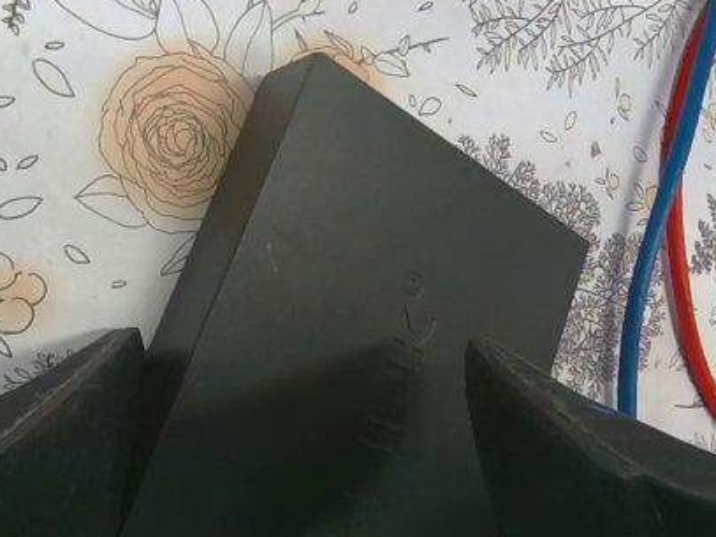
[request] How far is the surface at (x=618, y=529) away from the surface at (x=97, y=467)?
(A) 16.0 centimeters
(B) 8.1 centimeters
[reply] B
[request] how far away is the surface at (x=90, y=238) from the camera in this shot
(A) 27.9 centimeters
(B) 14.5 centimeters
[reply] B
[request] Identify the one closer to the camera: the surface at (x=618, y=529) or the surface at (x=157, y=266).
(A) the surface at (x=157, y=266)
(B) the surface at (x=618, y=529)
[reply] B
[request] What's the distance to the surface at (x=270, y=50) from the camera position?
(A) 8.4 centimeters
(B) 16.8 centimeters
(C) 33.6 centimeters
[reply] B
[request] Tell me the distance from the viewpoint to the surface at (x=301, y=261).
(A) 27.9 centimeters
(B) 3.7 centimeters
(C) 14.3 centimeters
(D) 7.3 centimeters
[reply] C
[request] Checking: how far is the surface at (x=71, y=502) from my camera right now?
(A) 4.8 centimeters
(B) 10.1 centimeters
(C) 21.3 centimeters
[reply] B
